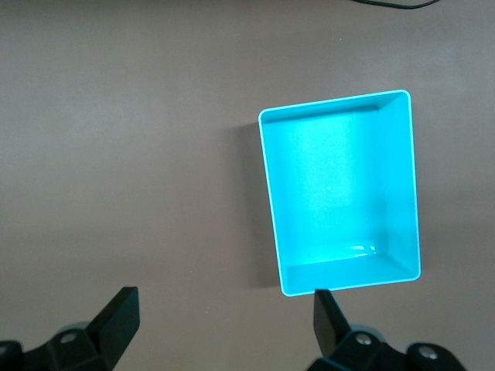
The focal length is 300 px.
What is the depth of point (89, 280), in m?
0.627
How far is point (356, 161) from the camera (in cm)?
58.4
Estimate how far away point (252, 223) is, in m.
0.606
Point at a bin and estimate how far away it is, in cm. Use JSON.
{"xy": [332, 101], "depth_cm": 46.6}
